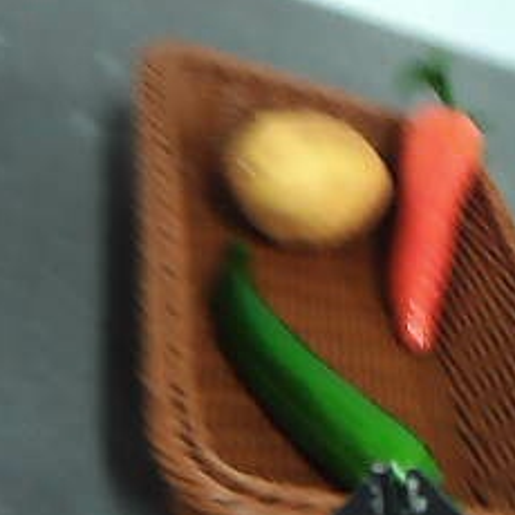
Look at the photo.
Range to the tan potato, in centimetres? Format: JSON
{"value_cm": 46.1}

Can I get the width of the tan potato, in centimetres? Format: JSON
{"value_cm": 7.7}

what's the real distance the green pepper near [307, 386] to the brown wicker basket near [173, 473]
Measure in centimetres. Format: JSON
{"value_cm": 9.8}

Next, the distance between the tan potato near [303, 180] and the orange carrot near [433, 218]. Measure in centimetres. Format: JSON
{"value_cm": 7.5}

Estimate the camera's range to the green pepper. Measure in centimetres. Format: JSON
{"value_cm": 39.0}

